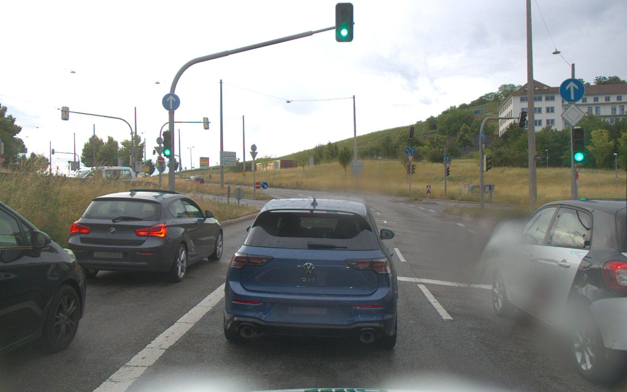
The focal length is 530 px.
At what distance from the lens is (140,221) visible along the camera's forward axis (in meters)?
8.14

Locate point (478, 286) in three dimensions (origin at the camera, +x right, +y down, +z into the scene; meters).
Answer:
(2.81, 1.57, 9.28)

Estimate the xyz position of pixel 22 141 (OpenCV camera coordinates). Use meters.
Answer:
(-39.76, -6.57, 70.81)

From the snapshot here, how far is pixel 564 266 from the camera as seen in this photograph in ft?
17.0

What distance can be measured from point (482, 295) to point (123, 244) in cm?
565

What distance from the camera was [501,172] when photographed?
7744 cm

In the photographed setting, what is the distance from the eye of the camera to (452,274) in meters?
10.6

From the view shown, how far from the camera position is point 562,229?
5.58 m

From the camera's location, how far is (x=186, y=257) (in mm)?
9085

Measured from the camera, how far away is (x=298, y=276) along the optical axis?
4.75 m

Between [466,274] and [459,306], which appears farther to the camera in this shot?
[466,274]

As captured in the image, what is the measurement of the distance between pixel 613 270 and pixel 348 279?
86.6 inches

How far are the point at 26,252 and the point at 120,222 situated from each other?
3.69 metres

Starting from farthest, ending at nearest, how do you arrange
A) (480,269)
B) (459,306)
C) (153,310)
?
(480,269), (459,306), (153,310)

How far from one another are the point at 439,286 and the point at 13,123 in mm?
77635

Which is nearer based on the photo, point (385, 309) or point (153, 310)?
point (385, 309)

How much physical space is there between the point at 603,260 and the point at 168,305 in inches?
204

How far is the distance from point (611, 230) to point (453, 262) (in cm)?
804

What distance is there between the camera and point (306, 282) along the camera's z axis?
4.77 metres

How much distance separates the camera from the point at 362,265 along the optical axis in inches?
187

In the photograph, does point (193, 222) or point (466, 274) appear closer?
point (193, 222)

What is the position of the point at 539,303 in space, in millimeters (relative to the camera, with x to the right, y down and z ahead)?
(2396, 1146, 5720)

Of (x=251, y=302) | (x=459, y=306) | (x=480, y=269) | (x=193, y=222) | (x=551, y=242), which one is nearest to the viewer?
(x=251, y=302)
